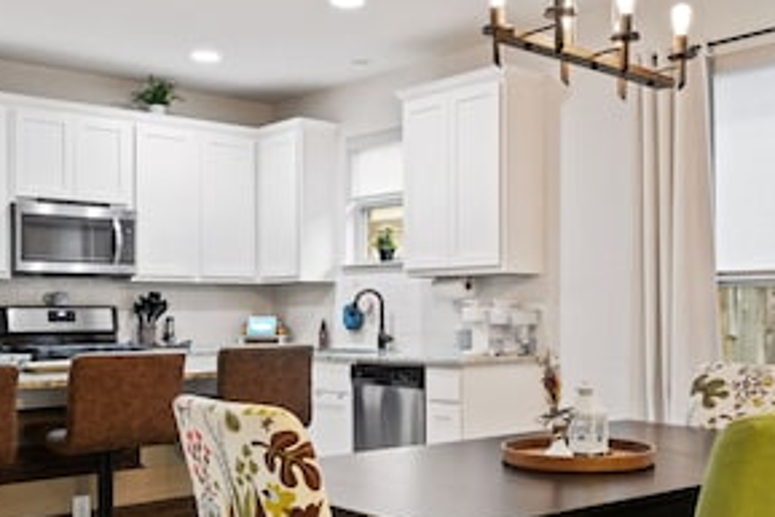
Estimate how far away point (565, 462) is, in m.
2.500
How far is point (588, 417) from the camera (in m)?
2.564
